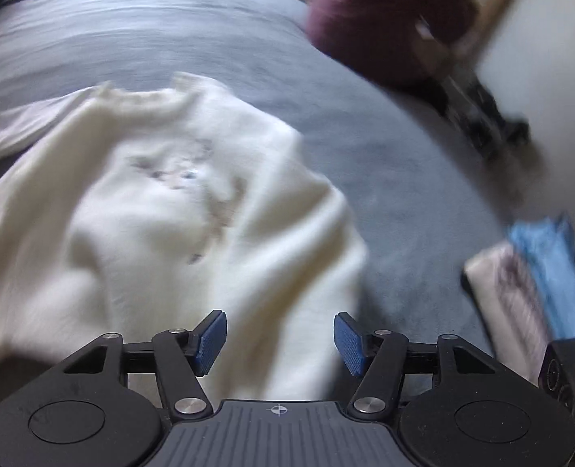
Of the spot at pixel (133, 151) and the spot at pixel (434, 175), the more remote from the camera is the spot at pixel (434, 175).
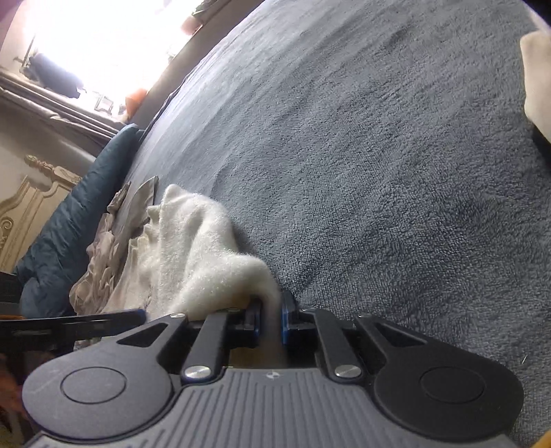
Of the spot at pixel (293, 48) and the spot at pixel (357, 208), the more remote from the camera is the spot at pixel (293, 48).
